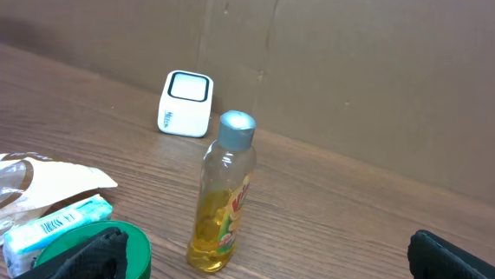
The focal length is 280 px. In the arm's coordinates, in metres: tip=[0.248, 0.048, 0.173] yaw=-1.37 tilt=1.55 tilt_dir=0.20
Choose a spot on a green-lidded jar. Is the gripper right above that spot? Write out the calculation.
Green-lidded jar: pixel (140, 250)
Where the gripper would land: below the image
Offset right in the image ≈ -0.072 m
Offset up in the image ≈ 0.070 m
Image right, in the arm's axes = (cos(yaw), sin(yaw)) = (cos(-1.37), sin(-1.37)) = (0.199, -0.980)
Image up, in the arm's axes = (-sin(yaw), cos(yaw)) = (0.980, 0.199)
Move = offset right · image right + offset up · image up = -0.072 · (0.199, -0.980) + 0.070 · (0.980, 0.199) = (0.054, 0.084) m
Target = tip + move = (0.248, 0.048) + (0.054, 0.084) = (0.302, 0.132) m
Distance to move = √(0.054² + 0.084²) = 0.100 m
Lined up (within 0.02 m)? 0.100 ≥ 0.02, so no
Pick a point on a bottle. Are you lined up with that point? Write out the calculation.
Bottle: pixel (230, 157)
Where the gripper would land: below the image
Offset right in the image ≈ -0.027 m
Offset up in the image ≈ 0.138 m
Image right, in the arm's axes = (cos(yaw), sin(yaw)) = (cos(-1.37), sin(-1.37)) = (0.199, -0.980)
Image up, in the arm's axes = (-sin(yaw), cos(yaw)) = (0.980, 0.199)
Move = offset right · image right + offset up · image up = -0.027 · (0.199, -0.980) + 0.138 · (0.980, 0.199) = (0.130, 0.054) m
Target = tip + move = (0.248, 0.048) + (0.130, 0.054) = (0.378, 0.102) m
Distance to move = √(0.130² + 0.054²) = 0.141 m
Lined up (within 0.02 m)? 0.141 ≥ 0.02, so no
